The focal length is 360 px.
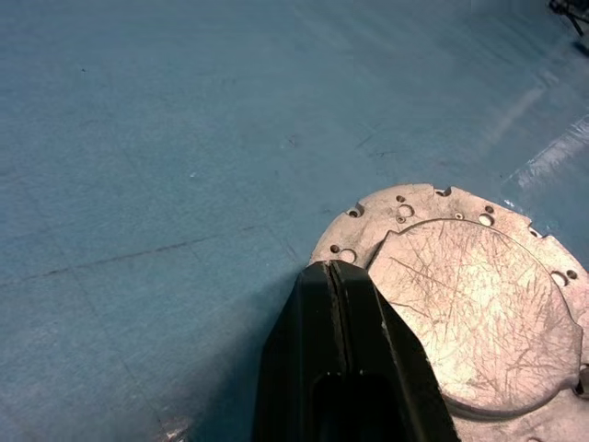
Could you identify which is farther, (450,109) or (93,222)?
(450,109)

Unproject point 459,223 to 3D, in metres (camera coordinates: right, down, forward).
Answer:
(0.056, -0.001, 0.122)

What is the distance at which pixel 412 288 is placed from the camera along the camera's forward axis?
105 mm

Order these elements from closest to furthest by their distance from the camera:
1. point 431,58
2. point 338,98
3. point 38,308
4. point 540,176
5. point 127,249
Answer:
point 38,308, point 127,249, point 338,98, point 540,176, point 431,58

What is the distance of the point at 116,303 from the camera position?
116 millimetres

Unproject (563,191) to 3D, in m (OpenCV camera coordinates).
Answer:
(0.211, -0.027, 0.280)

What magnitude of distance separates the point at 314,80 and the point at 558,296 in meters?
0.198

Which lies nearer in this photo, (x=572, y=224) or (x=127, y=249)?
(x=127, y=249)

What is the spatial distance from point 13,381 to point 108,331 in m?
0.025

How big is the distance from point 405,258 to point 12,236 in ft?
0.419

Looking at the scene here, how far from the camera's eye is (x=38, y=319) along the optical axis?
0.347 ft

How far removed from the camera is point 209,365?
11.4cm

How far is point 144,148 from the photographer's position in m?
0.159

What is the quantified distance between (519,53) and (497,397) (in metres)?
0.498

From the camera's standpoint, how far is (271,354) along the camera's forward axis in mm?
72

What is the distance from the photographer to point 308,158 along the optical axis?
19.6 cm

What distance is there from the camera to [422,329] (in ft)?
0.321

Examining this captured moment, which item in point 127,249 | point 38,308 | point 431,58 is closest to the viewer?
point 38,308

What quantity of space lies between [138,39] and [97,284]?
161 millimetres

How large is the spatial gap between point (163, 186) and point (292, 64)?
5.90 inches

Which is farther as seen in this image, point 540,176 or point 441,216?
point 540,176

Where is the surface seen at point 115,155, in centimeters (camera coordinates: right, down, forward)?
(-7.6, -3.0, 15.2)

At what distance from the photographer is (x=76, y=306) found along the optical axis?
11.1cm
